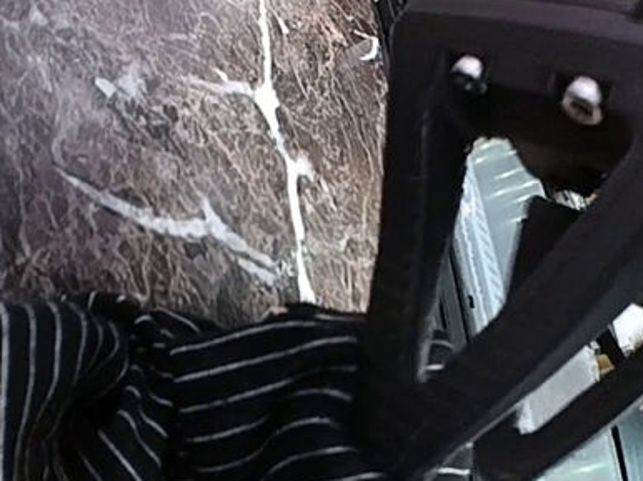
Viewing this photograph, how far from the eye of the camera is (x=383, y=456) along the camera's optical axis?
0.088 metres

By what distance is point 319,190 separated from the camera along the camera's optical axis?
0.207 meters

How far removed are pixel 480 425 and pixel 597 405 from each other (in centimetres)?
4.1

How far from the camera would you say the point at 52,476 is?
8.0 centimetres

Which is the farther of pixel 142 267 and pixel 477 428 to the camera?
pixel 142 267

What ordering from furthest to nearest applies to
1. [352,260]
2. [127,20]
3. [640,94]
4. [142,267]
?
[352,260]
[127,20]
[142,267]
[640,94]

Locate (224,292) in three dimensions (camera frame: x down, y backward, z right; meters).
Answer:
(0.013, -0.143, -0.025)

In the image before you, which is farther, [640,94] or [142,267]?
[142,267]

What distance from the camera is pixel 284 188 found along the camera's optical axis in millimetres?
186

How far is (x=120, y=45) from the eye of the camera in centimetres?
14.2

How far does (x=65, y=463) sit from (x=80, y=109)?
7.8cm

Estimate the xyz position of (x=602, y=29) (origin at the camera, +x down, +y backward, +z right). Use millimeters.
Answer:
(-33, -76, 42)

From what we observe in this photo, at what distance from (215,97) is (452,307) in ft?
0.556

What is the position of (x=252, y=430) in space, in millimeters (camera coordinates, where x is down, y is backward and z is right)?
(33, -95, -12)

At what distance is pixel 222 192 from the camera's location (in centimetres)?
15.8

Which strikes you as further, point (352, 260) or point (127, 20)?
point (352, 260)

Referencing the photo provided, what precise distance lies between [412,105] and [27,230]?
0.075m

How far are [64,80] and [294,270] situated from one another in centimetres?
8.7

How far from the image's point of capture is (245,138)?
178 mm

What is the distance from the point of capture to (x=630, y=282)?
0.075 m

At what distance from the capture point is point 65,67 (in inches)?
4.81

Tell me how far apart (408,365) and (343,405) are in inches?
0.51

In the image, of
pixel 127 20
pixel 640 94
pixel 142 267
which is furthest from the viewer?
pixel 127 20
